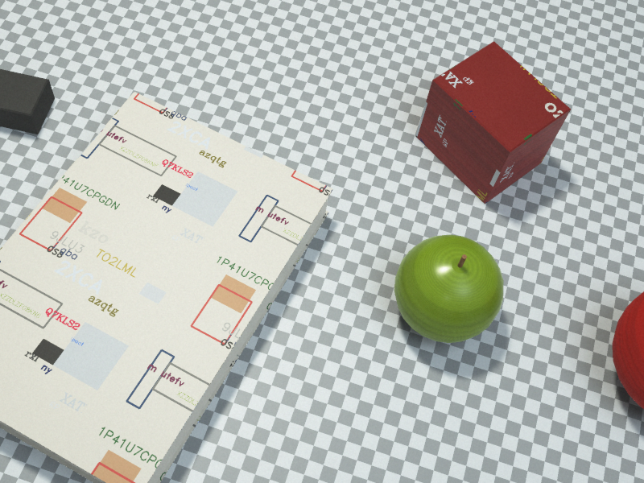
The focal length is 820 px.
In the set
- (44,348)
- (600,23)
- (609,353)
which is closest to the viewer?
(44,348)

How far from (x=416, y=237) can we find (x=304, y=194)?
0.08 metres

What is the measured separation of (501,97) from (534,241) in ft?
0.30

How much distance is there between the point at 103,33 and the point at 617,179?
0.36m

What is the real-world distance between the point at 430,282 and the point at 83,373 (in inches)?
7.22

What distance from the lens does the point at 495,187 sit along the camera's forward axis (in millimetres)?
501

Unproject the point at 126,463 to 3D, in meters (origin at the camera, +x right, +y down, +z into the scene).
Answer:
(-0.094, 0.107, 0.395)

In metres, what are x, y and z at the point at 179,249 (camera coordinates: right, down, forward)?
(-0.078, 0.004, 0.453)

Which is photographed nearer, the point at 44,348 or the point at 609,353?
the point at 44,348

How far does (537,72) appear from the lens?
22.55 inches

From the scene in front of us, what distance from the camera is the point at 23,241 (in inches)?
17.61

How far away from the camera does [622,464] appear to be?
44.2cm

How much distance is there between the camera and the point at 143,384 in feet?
1.36

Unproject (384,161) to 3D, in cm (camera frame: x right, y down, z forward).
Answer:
(4.0, -5.1, 52.6)

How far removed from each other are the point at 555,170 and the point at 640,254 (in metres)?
0.08

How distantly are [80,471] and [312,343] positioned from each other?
13.9cm

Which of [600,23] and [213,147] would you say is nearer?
[213,147]

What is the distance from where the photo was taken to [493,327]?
1.559 ft

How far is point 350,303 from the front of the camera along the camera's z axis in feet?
1.56

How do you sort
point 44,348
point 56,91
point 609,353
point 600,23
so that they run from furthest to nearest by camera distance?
1. point 600,23
2. point 56,91
3. point 609,353
4. point 44,348

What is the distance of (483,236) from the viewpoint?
504 mm

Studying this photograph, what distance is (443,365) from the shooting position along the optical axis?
461 mm

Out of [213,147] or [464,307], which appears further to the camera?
[213,147]
